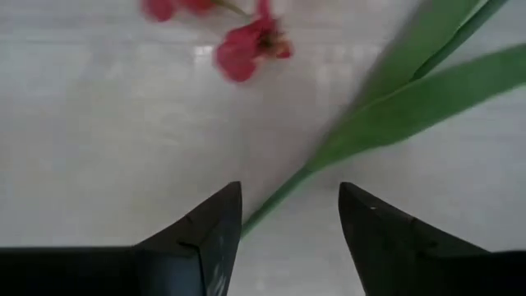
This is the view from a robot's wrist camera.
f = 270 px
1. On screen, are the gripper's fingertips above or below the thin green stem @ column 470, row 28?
The gripper's fingertips appear below the thin green stem @ column 470, row 28 in the photo.
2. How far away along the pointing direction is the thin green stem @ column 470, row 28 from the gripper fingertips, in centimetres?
The thin green stem @ column 470, row 28 is 1.8 centimetres ahead.
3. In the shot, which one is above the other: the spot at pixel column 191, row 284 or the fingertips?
The fingertips appear above the spot at pixel column 191, row 284 in the shot.
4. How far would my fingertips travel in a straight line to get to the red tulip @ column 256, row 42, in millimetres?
63 millimetres in a straight line.
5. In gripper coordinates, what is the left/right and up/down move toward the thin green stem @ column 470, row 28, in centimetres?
It's 7.0 centimetres right and 6.4 centimetres up.
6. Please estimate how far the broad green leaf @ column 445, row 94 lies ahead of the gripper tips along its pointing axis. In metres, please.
0.013 metres along the approach axis.
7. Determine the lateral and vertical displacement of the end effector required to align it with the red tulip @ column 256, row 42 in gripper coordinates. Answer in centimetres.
You'd move 1.4 centimetres left and 5.9 centimetres up.
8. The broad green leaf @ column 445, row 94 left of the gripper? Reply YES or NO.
NO.
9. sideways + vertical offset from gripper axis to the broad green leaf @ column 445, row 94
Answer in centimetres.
It's 6.3 centimetres right and 3.9 centimetres up.
